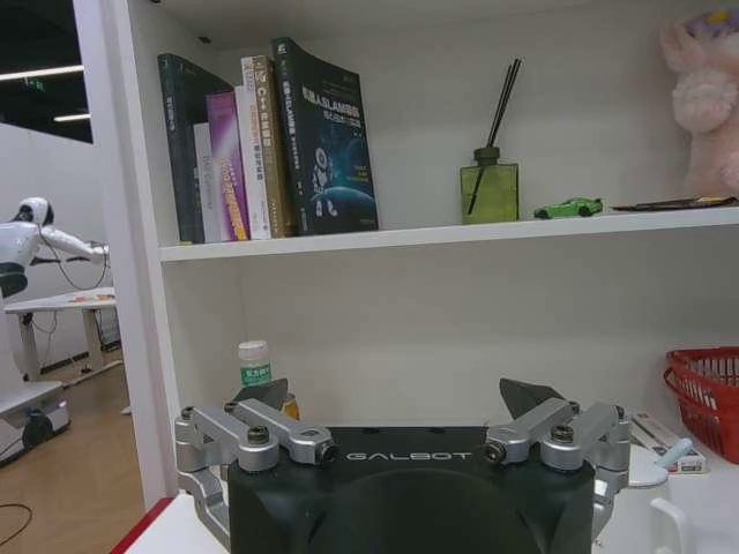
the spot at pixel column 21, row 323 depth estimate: 335 cm.
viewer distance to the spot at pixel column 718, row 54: 59 cm.
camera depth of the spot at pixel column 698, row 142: 61 cm.
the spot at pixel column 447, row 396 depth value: 80 cm.
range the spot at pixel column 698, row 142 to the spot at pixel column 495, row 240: 30 cm.
